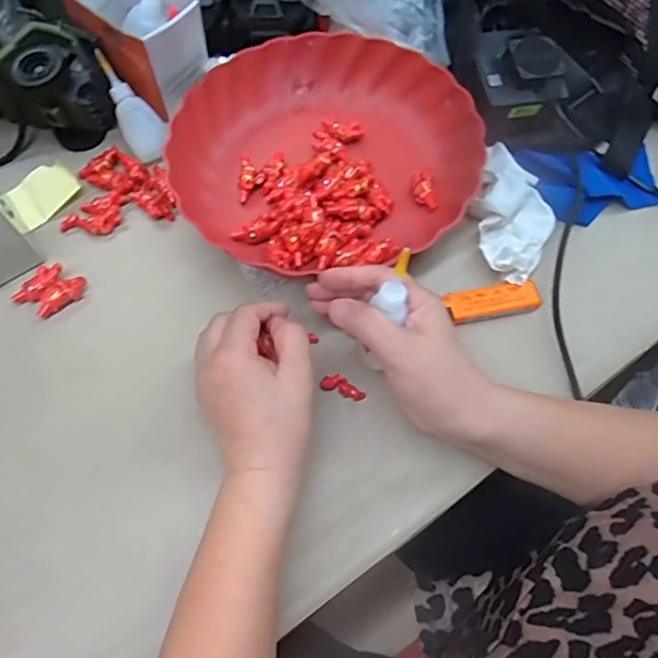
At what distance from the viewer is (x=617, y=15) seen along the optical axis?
21.79 inches

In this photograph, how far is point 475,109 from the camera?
42.3 cm

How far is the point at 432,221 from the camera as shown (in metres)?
0.425

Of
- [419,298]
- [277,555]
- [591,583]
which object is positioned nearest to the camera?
[591,583]

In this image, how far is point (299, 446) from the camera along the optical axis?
0.310 meters

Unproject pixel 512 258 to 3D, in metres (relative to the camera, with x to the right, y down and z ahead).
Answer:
(0.137, -0.053, 0.397)

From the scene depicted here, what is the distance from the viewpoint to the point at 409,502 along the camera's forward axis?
357mm

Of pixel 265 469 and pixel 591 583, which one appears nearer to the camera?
pixel 591 583

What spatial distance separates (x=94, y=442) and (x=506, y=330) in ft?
1.012

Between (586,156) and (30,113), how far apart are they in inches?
19.08

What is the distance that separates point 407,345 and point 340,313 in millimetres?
46

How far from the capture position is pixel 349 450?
1.205 feet

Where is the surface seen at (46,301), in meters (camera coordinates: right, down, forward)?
(-0.214, -0.021, 0.409)

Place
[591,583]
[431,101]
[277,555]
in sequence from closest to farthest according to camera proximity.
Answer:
[591,583] < [277,555] < [431,101]

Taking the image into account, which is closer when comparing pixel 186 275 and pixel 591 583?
pixel 591 583

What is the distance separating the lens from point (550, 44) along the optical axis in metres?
0.442

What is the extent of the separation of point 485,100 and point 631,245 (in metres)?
0.172

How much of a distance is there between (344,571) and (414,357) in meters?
0.144

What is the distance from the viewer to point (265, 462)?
299mm

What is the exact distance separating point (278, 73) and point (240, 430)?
34.3 centimetres

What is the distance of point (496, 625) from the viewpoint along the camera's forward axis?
0.252 m

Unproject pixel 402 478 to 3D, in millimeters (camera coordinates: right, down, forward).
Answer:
(49, 101, 362)
